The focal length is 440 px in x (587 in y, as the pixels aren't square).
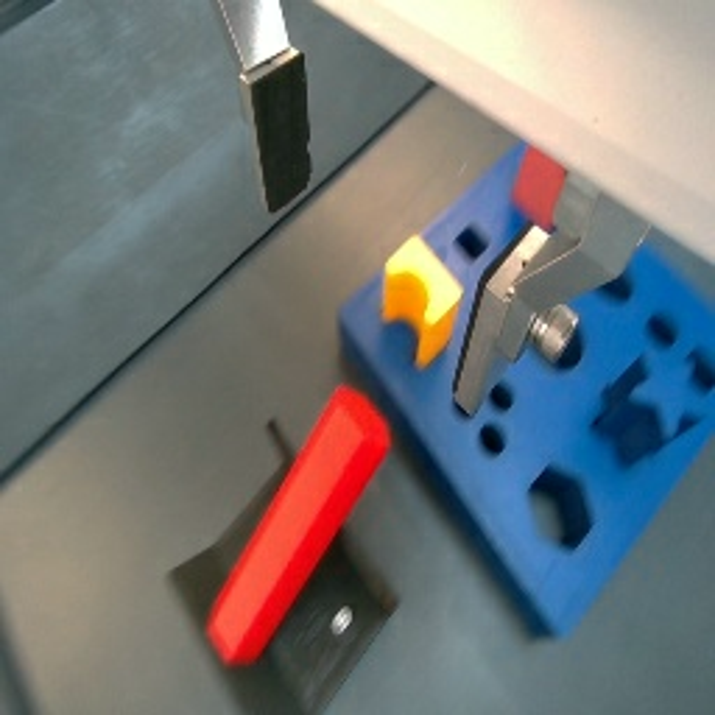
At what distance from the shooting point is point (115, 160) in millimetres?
368

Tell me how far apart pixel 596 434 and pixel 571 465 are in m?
0.027

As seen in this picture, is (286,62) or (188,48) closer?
(286,62)

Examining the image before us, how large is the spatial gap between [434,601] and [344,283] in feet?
0.726

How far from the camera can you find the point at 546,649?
30.8cm

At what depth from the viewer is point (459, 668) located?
306 mm

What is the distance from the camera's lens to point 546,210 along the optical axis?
0.354m

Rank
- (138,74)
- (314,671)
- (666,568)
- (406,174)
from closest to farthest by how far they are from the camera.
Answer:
(314,671) < (666,568) < (138,74) < (406,174)

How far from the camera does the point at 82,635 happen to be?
321 mm

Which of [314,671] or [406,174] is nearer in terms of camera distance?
[314,671]

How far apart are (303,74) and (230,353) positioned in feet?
0.929

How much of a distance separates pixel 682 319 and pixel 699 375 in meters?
0.035

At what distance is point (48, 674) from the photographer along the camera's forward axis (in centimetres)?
31.4

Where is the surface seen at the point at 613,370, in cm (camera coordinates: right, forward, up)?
(19.7, 32.3, -0.7)

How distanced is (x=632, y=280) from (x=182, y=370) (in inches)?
15.13

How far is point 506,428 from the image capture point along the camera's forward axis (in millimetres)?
311

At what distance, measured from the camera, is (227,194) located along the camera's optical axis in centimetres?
41.0

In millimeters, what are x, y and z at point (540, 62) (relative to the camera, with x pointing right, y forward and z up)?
(32, 72, 37)

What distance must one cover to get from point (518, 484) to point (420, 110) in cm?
33.4

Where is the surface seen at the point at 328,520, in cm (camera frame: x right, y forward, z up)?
(-1.3, 25.6, -7.2)

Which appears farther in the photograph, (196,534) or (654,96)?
(196,534)

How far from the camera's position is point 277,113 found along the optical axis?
136 millimetres

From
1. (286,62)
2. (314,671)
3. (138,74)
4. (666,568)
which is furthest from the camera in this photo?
(138,74)
